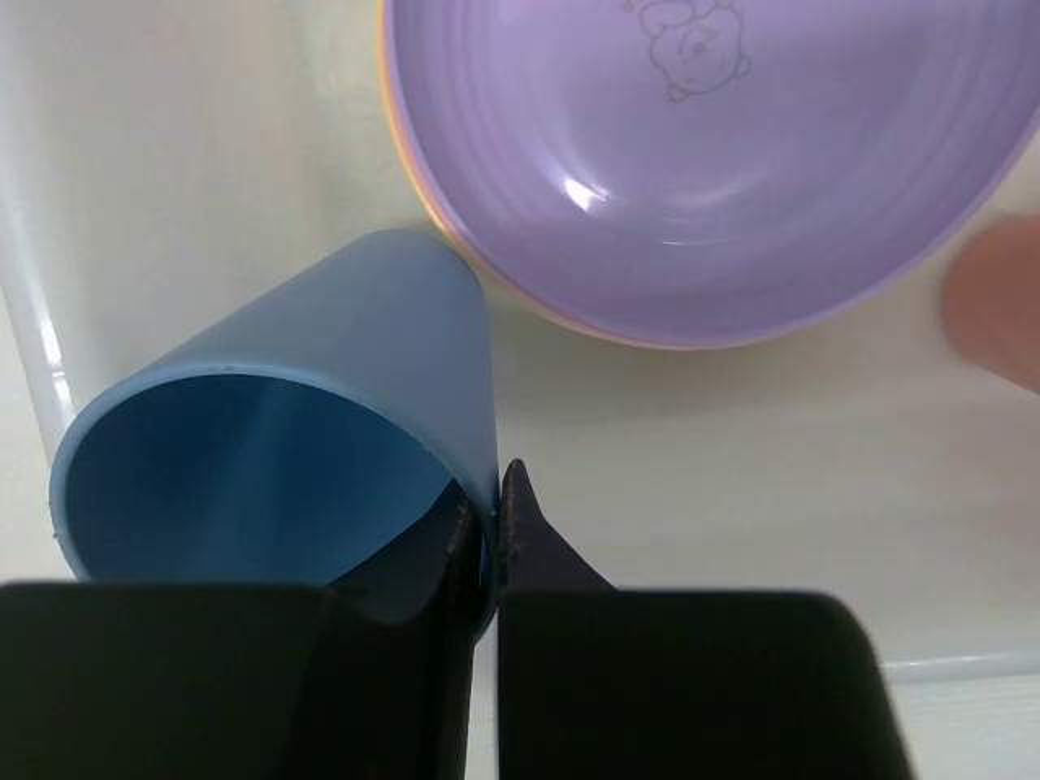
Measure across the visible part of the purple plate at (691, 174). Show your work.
True span ≈ 18.1 cm
Opposite edges: (413, 173), (1003, 173)
Apparent span = 1003 − 413 = 590 px
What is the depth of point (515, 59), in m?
0.22
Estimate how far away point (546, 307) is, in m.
0.22
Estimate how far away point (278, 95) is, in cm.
24.3
